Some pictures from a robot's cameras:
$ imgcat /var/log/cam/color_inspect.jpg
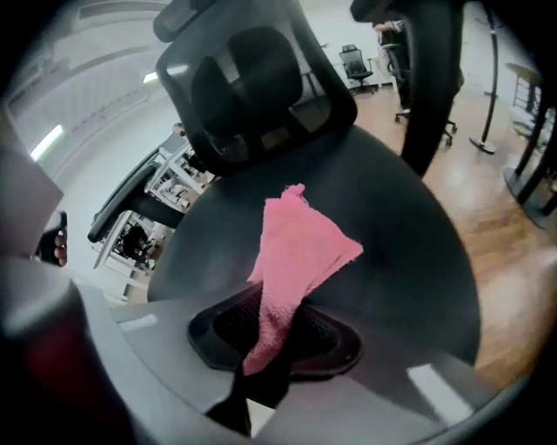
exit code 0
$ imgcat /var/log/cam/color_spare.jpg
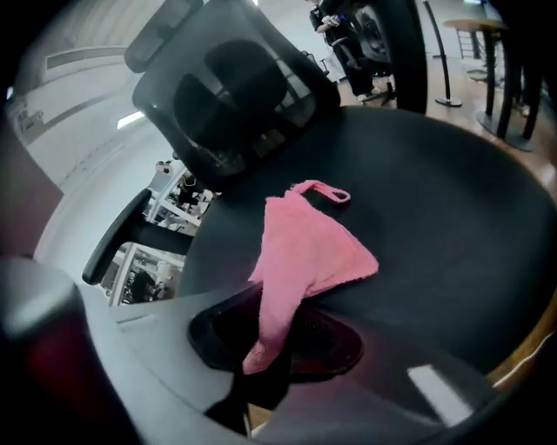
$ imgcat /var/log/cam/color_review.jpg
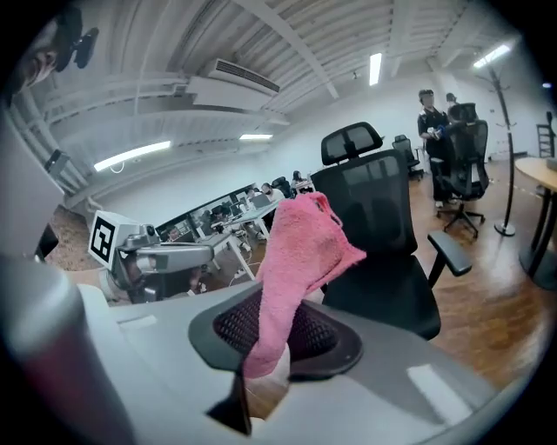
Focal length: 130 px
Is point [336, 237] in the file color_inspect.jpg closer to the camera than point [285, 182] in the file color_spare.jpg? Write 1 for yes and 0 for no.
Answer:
1
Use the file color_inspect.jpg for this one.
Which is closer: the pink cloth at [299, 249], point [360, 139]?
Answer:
pink cloth at [299, 249]
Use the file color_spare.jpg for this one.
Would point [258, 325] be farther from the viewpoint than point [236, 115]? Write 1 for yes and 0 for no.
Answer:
0
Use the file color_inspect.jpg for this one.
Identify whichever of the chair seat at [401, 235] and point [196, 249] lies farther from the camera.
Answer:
point [196, 249]
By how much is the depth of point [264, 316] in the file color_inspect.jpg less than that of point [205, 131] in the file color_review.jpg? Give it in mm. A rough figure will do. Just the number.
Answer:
2478
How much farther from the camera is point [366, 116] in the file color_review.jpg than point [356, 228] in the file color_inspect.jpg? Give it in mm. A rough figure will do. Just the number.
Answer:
2378
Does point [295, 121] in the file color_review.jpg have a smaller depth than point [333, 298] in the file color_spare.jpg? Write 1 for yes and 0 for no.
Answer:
0
